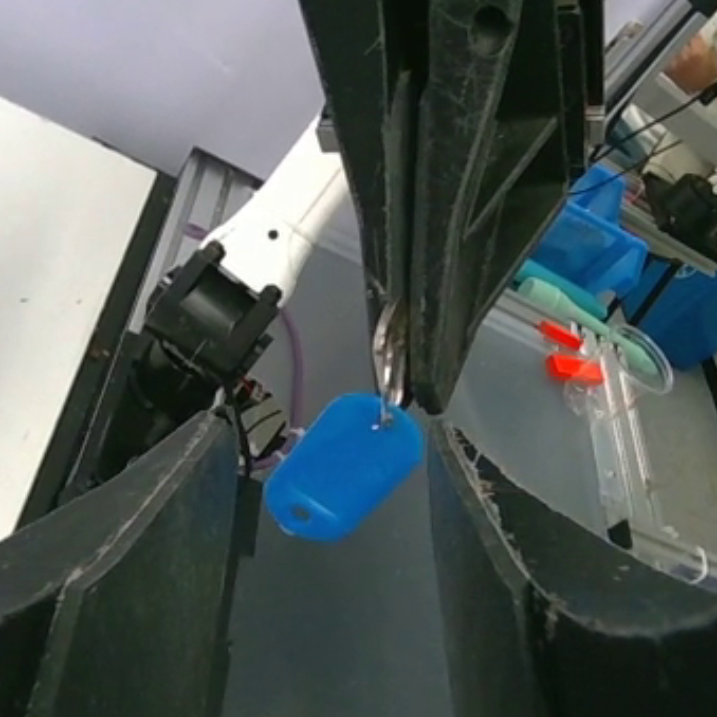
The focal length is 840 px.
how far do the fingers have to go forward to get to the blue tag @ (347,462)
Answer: Close to 0.3 inches.
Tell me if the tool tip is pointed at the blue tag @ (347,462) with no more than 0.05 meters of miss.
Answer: yes
